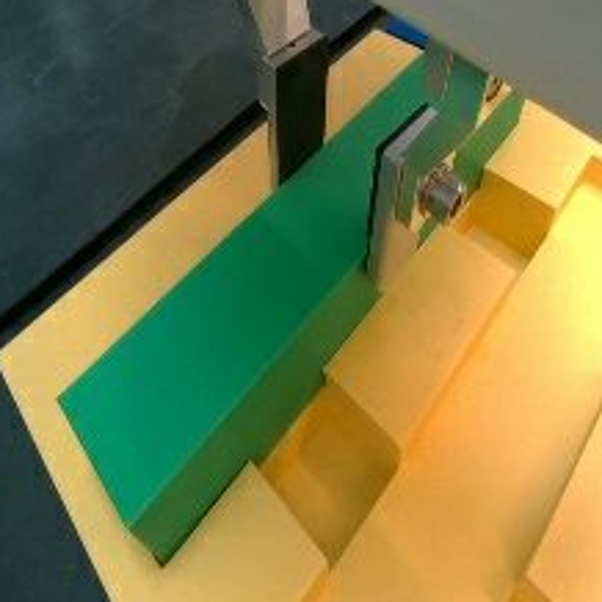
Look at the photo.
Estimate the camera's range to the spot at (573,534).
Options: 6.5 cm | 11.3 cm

11.3 cm

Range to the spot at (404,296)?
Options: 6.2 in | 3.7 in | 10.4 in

6.2 in

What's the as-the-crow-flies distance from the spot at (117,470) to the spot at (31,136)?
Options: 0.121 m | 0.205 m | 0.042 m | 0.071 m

0.205 m

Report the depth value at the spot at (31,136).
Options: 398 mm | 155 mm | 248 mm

248 mm

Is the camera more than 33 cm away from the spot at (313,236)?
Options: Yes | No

No

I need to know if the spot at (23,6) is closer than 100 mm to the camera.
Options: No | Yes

No

